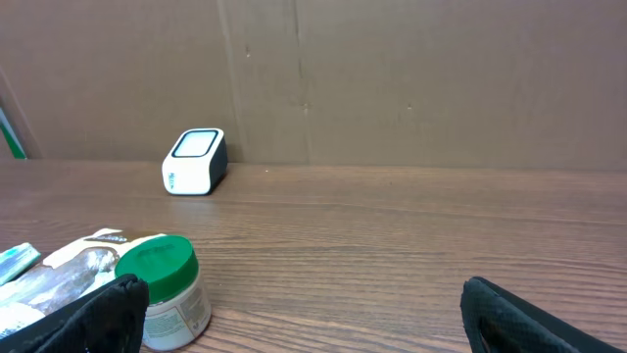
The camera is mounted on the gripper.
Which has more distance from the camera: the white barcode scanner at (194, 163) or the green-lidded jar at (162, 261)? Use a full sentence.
Of the green-lidded jar at (162, 261) and the white barcode scanner at (194, 163), the one farther from the camera is the white barcode scanner.
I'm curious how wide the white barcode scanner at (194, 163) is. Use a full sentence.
A grasp on the white barcode scanner at (194, 163) requires a jaw opening of about 11.1 cm.
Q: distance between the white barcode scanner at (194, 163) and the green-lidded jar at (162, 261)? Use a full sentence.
In the real scene, the white barcode scanner at (194, 163) and the green-lidded jar at (162, 261) are separated by 29.9 cm, point to point.
